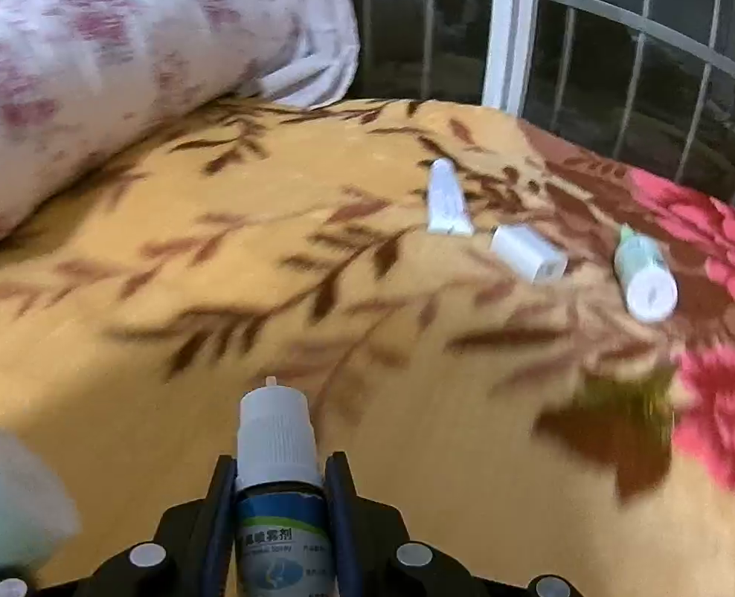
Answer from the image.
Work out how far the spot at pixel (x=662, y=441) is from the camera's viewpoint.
9.6 inches
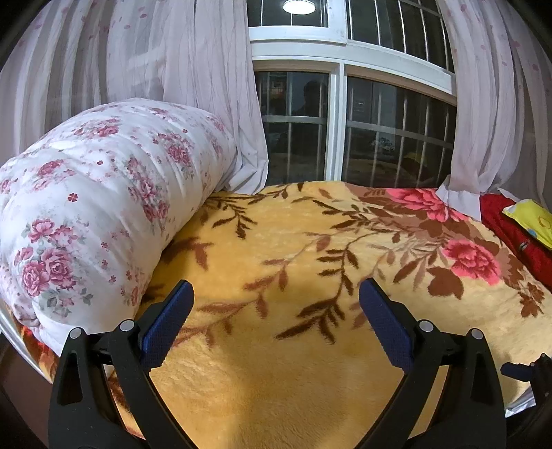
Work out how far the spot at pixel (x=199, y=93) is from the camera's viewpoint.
20.6 inches
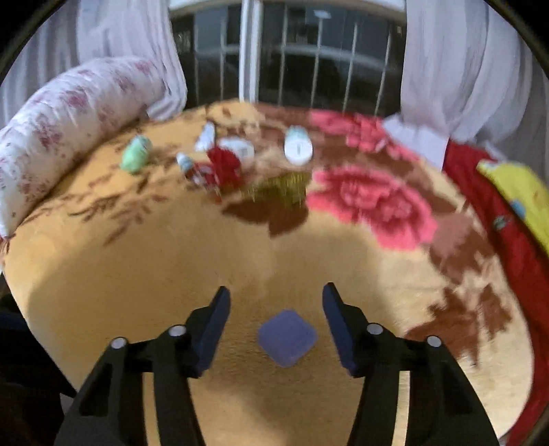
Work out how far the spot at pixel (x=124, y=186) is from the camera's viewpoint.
10.8 inches
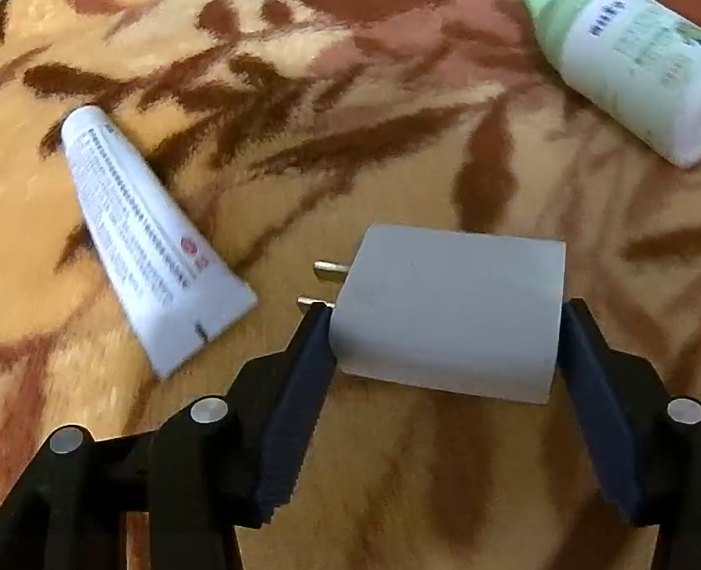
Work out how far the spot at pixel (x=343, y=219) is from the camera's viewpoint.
6.3 inches
